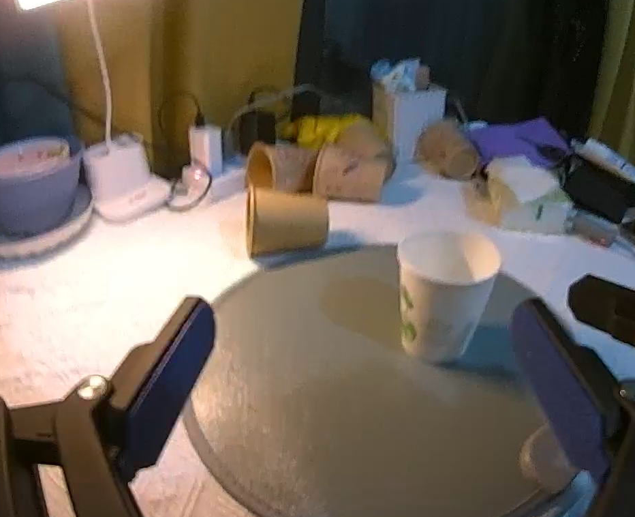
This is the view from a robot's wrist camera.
| the spot at (345, 13) distance from lens | 62 cm |
| depth at the spot at (422, 428) | 25 cm |
| estimated depth of the spot at (487, 333) | 32 cm |
| the spot at (358, 331) depth (from camera) | 32 cm |
| the spot at (422, 132) camera distance | 61 cm |
| dist the spot at (358, 331) to the spot at (422, 428) | 10 cm |
| the spot at (110, 252) camera range | 40 cm |
| the spot at (523, 288) camera depth | 37 cm |
